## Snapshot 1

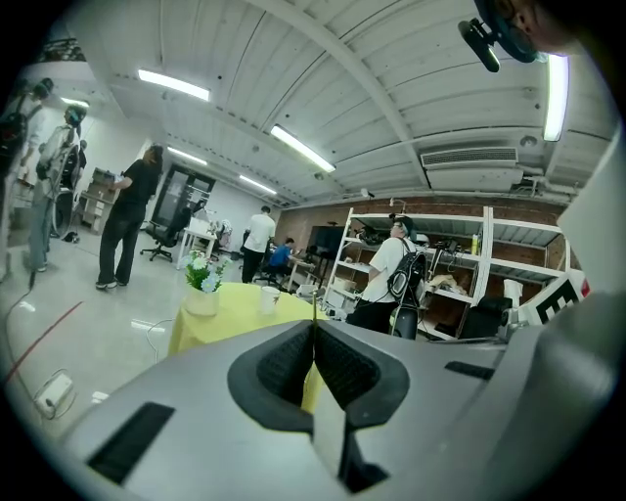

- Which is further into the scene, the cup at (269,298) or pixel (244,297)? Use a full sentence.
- Depth comparison of the cup at (269,298) and pixel (244,297): the farther is pixel (244,297).
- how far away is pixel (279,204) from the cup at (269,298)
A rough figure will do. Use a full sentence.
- Measured in 3D, the distance from the cup at (269,298) to pixel (279,204) is 636 cm.
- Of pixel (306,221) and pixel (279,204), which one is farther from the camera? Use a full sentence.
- Of the two, pixel (279,204) and pixel (306,221), the farther is pixel (279,204).
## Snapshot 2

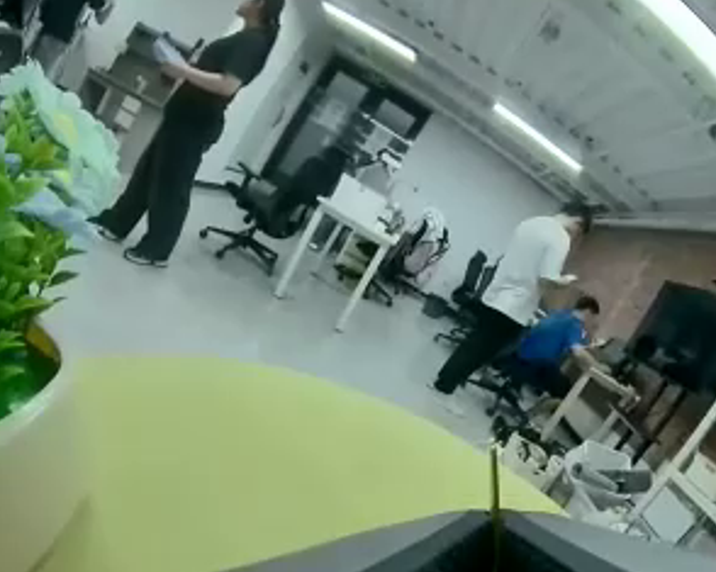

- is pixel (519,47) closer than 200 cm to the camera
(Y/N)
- N
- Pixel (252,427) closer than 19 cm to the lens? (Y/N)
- N
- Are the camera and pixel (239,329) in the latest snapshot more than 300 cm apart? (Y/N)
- N
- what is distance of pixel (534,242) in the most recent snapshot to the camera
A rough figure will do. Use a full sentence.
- From the look of it, pixel (534,242) in the most recent snapshot is 214 cm from the camera.
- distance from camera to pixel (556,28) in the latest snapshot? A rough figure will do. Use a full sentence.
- The distance between the lens and pixel (556,28) in the latest snapshot is 268 cm.
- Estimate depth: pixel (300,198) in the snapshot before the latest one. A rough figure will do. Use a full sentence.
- The camera depth at pixel (300,198) in the snapshot before the latest one is 584 cm.
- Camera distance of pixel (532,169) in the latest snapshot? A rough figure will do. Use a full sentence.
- The distance from the camera to pixel (532,169) in the latest snapshot comes out to 535 cm.
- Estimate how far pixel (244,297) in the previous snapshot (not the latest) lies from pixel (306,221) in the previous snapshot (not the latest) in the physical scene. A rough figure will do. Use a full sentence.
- As the crow flies, pixel (306,221) in the previous snapshot (not the latest) to pixel (244,297) in the previous snapshot (not the latest) is 481 cm.
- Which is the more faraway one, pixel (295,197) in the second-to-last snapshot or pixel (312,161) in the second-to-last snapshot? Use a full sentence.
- Of pixel (295,197) in the second-to-last snapshot and pixel (312,161) in the second-to-last snapshot, the more distant from the viewpoint is pixel (295,197) in the second-to-last snapshot.
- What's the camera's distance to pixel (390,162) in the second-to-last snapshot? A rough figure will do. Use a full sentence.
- The depth of pixel (390,162) in the second-to-last snapshot is 247 cm.
